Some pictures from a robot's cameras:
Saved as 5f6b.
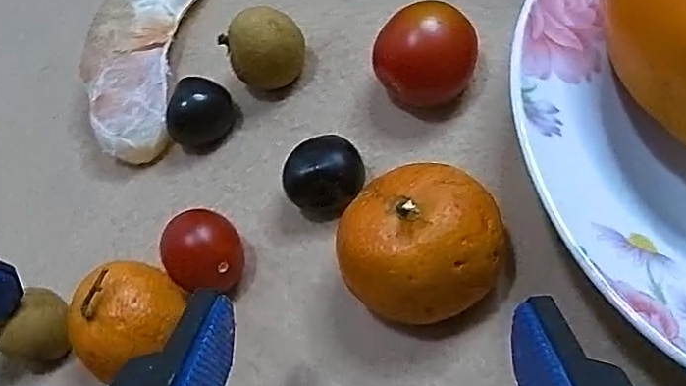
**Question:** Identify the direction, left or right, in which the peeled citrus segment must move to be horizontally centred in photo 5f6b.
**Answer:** right

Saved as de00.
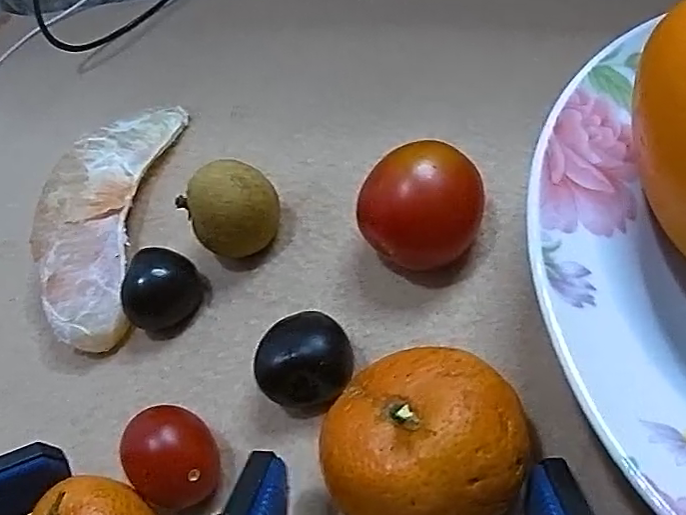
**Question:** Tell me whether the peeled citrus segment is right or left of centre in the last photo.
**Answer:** left

